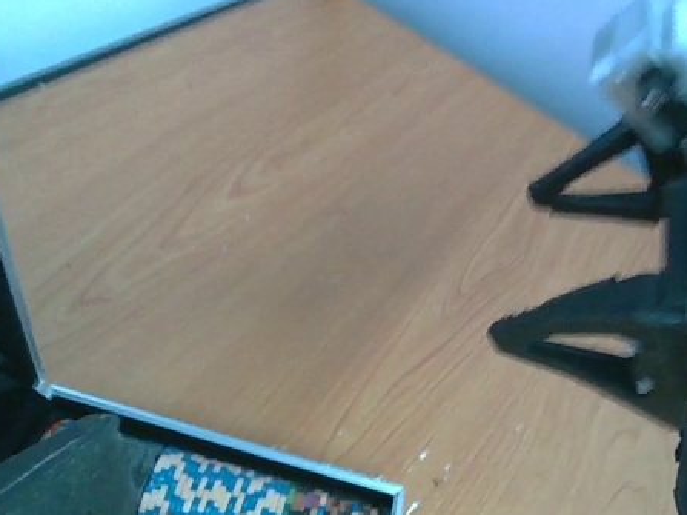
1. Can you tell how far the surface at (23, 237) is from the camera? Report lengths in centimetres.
43.4
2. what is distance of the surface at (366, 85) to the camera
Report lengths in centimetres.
62.4
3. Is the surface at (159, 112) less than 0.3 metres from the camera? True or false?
False
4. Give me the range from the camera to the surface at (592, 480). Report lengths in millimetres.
402
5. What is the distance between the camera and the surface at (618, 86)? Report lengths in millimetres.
184
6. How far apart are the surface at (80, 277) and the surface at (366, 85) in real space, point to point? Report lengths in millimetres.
344
